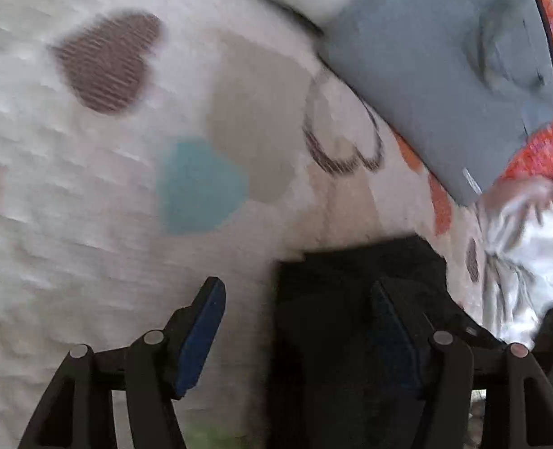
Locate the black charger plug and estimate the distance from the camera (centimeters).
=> Black charger plug not visible
Give a pixel on the heart-patterned quilt, and its distance along the optical axis in centimeters.
=> 74,175, 10.2 centimetres
Estimate the distance between the camera and point 184,2. (in centimeters)
=> 14.4
